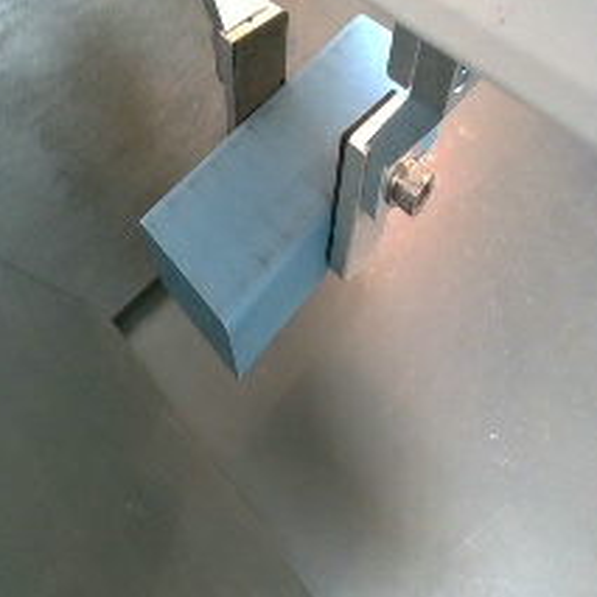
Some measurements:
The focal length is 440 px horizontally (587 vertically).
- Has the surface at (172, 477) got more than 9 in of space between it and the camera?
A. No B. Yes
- A
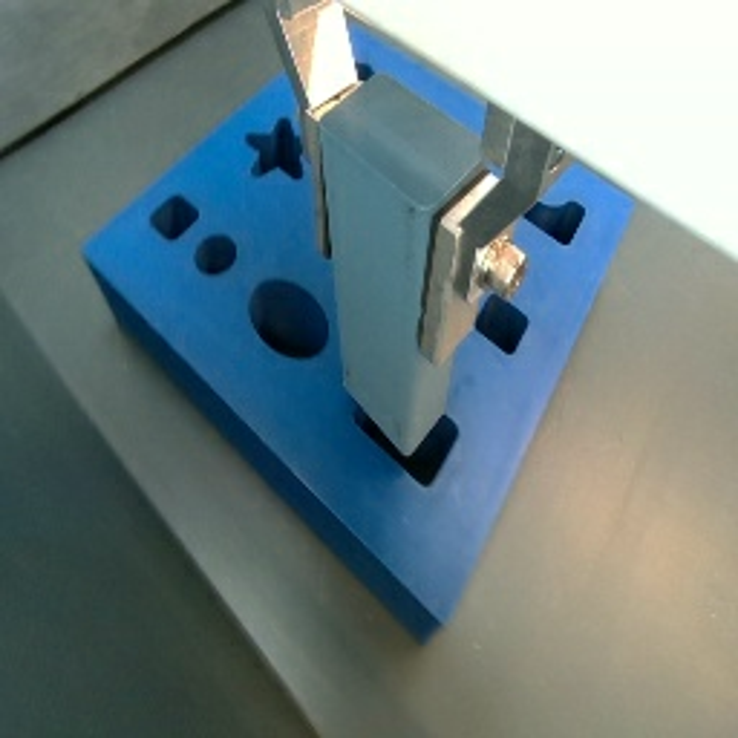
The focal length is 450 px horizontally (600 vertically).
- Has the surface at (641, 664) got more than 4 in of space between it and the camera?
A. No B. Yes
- B
